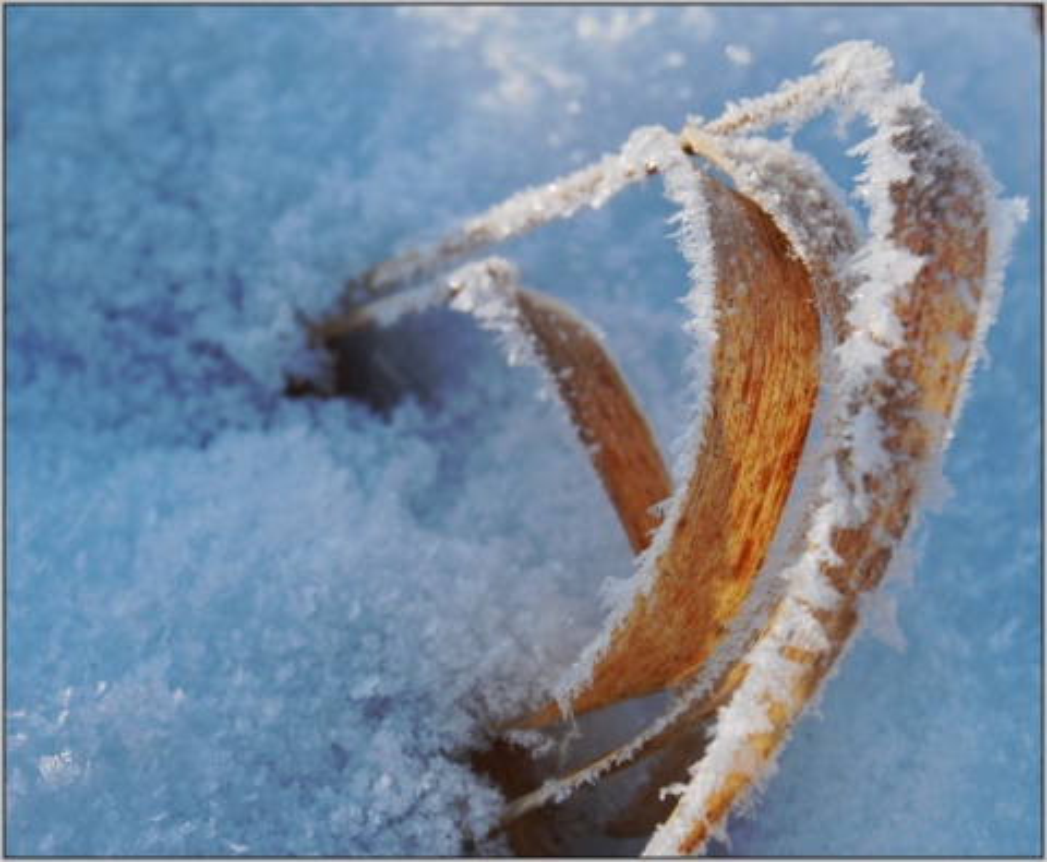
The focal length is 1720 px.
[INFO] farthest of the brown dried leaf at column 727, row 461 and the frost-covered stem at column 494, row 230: frost-covered stem
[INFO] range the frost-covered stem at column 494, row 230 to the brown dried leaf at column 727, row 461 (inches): 2.6
